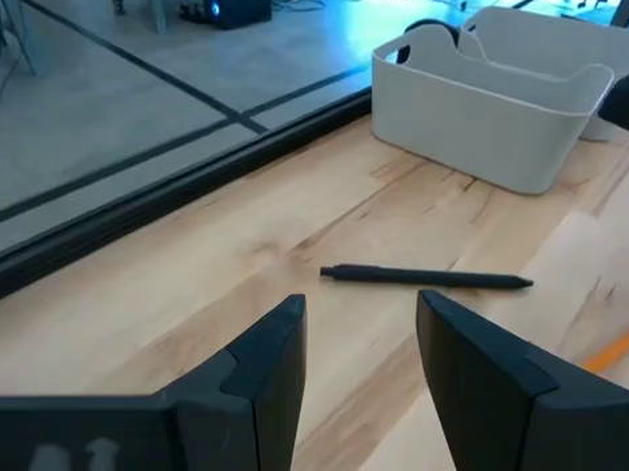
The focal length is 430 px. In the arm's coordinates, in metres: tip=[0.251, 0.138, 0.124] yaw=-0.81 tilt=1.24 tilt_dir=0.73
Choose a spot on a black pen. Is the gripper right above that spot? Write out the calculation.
Black pen: at (425, 274)
Spot straight below the gripper: below the image
Offset right in the image ≈ 0.072 m
Offset up in the image ≈ 0.139 m
Image right, in the arm's axes = (cos(yaw), sin(yaw)) = (cos(-0.81), sin(-0.81)) = (0.689, -0.724)
Image up, in the arm's axes = (-sin(yaw), cos(yaw)) = (0.724, 0.689)
Move = offset right × image right + offset up × image up = 0.072 × (0.689, -0.724) + 0.139 × (0.724, 0.689) = (0.150, 0.044) m
Goal = tip + move = (0.251, 0.138) + (0.150, 0.044) = (0.401, 0.182) m
Length of the move = √(0.150² + 0.044²) = 0.156 m
Lined up (within 0.02 m)? 0.156 ≥ 0.02, so no
